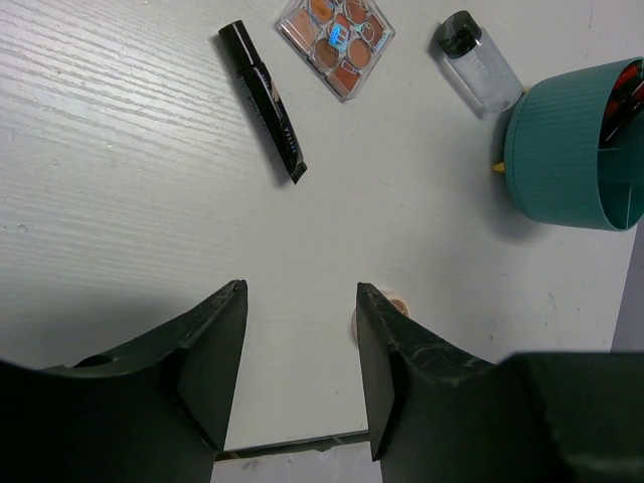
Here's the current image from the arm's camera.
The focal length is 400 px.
If the black cap seen at (x=459, y=32) slid straight away from the gripper, which way would it move across this image, right or left? Answer: right
If the palette is nudged a bit to the right in the camera view, does the horizontal gap between it and the black cap seen at (x=459, y=32) shrink? Answer: yes
